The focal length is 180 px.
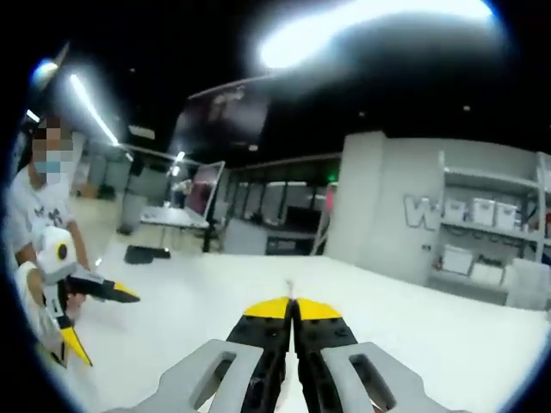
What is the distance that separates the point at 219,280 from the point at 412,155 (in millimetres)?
2962

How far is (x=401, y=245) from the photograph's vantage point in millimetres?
2162

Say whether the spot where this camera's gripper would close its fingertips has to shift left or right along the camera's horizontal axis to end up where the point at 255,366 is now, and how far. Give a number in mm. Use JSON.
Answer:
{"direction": "left", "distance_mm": 22}

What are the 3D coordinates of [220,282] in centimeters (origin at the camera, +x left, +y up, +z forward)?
(19.3, -19.7, 47.9)

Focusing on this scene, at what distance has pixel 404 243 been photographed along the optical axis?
2.142 m

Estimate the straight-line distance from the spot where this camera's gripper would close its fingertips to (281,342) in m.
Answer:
0.068

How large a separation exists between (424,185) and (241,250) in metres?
2.787

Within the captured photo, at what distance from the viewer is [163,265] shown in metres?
0.453

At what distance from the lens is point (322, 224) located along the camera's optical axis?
285.5 cm

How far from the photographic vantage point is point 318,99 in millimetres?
2343

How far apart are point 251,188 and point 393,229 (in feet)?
12.011

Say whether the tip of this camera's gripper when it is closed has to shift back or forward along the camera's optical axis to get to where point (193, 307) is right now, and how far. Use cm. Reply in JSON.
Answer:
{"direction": "forward", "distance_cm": 18.2}

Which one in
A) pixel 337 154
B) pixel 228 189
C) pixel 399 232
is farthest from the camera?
pixel 228 189

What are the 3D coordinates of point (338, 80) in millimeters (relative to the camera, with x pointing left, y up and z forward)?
(-672, 1764, 1854)

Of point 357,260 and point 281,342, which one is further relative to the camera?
point 357,260

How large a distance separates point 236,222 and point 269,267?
6.356 feet

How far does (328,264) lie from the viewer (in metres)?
0.988

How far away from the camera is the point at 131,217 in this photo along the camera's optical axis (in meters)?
2.479

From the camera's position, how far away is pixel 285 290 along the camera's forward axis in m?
0.532

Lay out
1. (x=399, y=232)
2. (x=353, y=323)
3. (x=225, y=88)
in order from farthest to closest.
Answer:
1. (x=399, y=232)
2. (x=225, y=88)
3. (x=353, y=323)

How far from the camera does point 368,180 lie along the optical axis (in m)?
2.528

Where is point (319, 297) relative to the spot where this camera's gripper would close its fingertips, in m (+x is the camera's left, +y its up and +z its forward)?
(-0.089, -0.202, 0.393)

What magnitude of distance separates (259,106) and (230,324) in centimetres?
69.3

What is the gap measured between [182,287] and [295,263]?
1.979 ft

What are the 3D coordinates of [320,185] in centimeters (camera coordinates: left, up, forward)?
(-66.4, 58.4, 359.4)

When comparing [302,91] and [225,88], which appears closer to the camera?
[225,88]

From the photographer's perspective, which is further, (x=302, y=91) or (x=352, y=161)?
(x=352, y=161)
